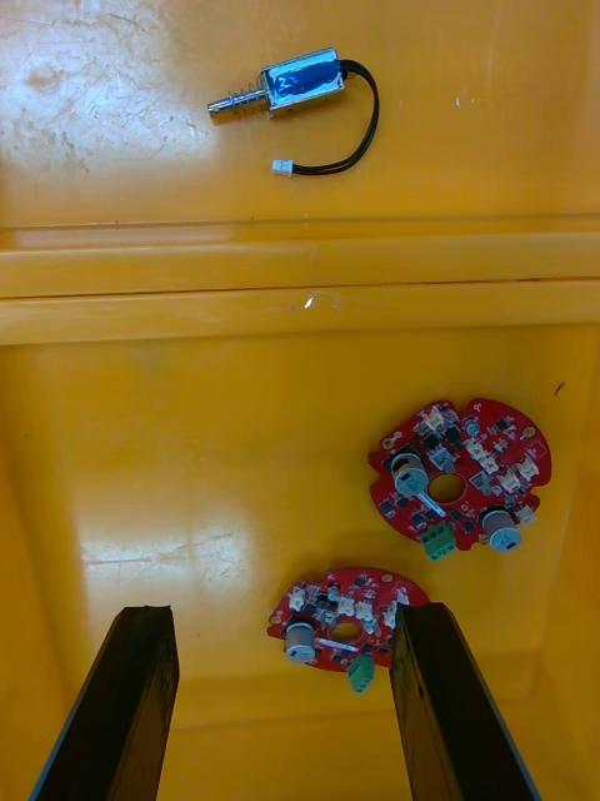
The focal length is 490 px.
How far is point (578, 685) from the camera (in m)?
0.279
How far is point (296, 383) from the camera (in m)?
0.240
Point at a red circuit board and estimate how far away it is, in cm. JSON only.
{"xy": [374, 598], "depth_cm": 27.0}
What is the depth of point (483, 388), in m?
0.248
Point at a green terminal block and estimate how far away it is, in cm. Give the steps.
Position in the image: (440, 541)
Edge pixels: (432, 527), (446, 555)
Apparent size = sqrt((446 - 432)^2 + (555 - 527)^2) = 31 px
Physical size ≈ 1.6 cm
Distance from the camera = focal length * physical size / apparent size = 490 * 1.6 / 31 = 25.3 cm
